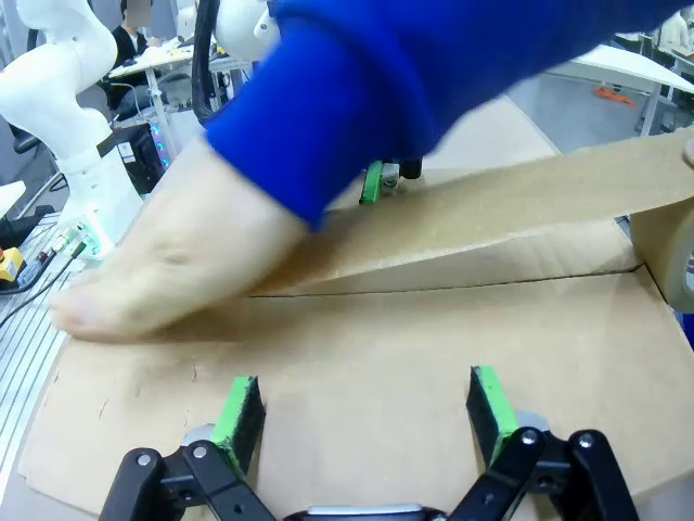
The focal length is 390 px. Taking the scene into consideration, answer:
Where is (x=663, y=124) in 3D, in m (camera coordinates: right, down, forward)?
(2.834, -1.313, 2.519)

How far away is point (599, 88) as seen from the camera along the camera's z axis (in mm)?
3397

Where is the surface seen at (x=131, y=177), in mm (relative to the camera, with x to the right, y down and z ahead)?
(-1106, -476, 1760)

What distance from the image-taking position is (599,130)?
104.10 inches

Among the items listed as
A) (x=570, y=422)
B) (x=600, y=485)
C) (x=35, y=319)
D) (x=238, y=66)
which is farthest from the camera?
(x=238, y=66)

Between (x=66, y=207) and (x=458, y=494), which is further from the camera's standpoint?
(x=66, y=207)

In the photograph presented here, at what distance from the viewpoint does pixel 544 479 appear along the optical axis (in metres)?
0.087

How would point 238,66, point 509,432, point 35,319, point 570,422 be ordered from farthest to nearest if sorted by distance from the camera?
point 238,66 → point 35,319 → point 570,422 → point 509,432

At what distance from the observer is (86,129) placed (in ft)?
1.572

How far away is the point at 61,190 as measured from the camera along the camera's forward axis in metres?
2.070

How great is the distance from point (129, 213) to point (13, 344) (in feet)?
1.045

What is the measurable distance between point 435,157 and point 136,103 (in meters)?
2.024

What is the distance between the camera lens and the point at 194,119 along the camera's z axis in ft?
6.449

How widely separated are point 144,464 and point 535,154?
0.580 metres

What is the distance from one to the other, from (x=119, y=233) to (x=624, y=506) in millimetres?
731

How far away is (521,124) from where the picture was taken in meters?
0.595

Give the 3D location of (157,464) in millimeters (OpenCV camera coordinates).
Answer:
(-52, 53, 89)

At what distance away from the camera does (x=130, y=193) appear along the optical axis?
617 mm

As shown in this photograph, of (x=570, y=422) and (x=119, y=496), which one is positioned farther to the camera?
(x=570, y=422)

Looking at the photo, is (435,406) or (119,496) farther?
(435,406)

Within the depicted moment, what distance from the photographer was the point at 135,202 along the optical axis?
62.9 centimetres

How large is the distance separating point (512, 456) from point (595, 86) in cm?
469.7

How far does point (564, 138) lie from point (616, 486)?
3130 mm
